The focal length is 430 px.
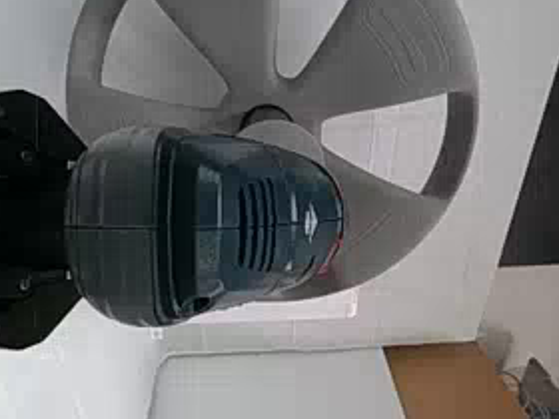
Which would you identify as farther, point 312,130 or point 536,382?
point 536,382

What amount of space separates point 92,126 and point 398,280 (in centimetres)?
104.8

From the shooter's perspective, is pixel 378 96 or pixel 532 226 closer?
pixel 378 96

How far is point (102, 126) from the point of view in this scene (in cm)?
30.2

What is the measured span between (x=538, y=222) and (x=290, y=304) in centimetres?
104.2

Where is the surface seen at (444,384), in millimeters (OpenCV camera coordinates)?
(473, 502, 1231)

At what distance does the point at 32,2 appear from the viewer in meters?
0.348

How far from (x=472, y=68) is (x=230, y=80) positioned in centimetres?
15.6

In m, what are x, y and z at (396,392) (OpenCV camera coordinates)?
(0.324, 0.508, 1.189)

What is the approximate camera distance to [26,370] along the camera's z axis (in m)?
0.518

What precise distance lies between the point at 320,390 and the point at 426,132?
741 millimetres

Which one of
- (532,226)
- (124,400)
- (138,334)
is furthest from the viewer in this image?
(532,226)

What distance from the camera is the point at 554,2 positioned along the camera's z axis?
91.8 cm

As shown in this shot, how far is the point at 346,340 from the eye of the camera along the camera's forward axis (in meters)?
1.285

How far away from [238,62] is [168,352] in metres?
1.135

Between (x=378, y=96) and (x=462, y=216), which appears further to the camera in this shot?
(x=462, y=216)

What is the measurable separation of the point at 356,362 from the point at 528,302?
611 millimetres

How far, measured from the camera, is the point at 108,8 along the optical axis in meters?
0.288

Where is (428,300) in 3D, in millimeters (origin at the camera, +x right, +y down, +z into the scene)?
(430, 264, 1249)

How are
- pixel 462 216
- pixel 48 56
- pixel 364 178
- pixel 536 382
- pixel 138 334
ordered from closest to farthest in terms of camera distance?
1. pixel 364 178
2. pixel 48 56
3. pixel 138 334
4. pixel 462 216
5. pixel 536 382

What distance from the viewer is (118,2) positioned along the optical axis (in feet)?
0.946

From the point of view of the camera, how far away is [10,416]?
0.483m

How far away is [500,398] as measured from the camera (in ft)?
3.942
